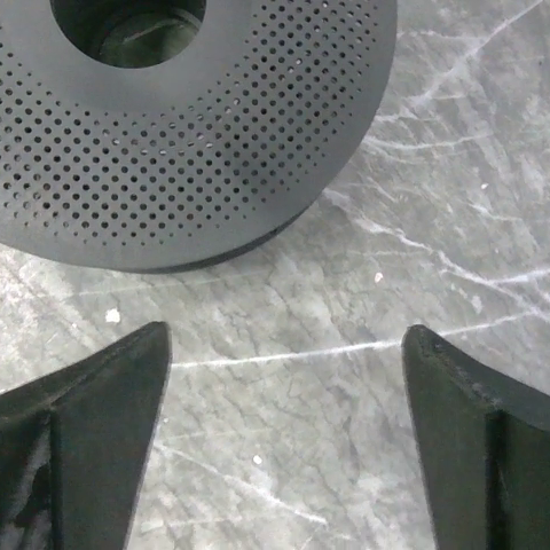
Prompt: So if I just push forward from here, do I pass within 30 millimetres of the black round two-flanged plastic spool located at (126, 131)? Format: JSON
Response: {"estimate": false}

